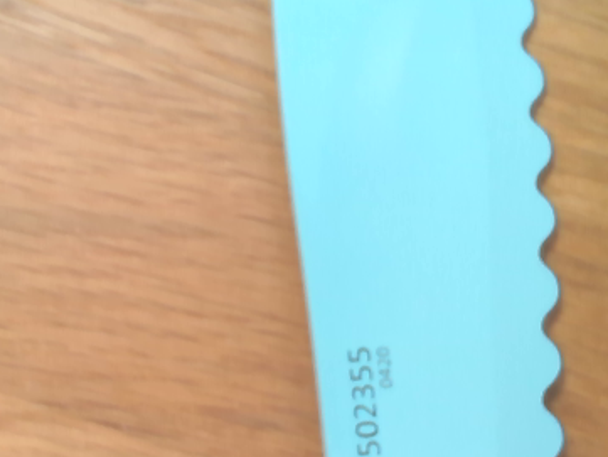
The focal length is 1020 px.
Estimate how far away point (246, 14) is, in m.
0.146
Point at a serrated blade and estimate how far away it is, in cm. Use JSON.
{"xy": [428, 240], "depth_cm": 14.2}
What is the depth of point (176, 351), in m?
0.145
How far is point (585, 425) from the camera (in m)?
0.145
